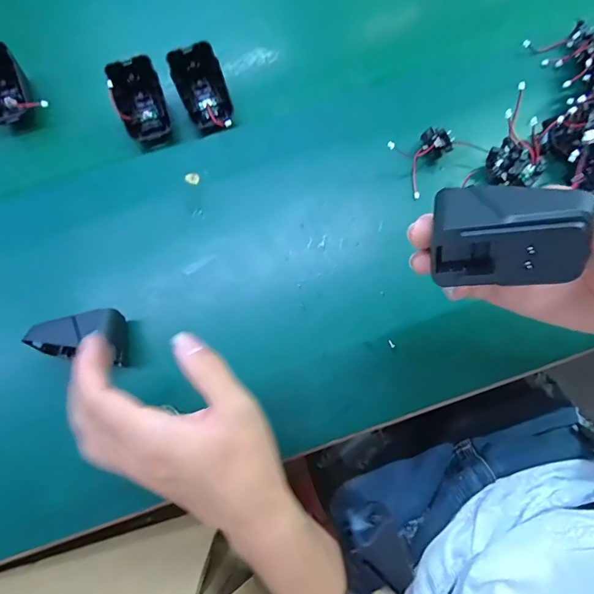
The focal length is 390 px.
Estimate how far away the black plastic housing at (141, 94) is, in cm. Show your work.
Edges: (125, 60), (154, 144)
Physical span: about 8.3 cm
Span in the image = sqrt((154 - 125)^2 + (144 - 60)^2) = 89 px
Depth = focal length * physical span / span in the image = 390 * 8.3 / 89 = 36.4 cm
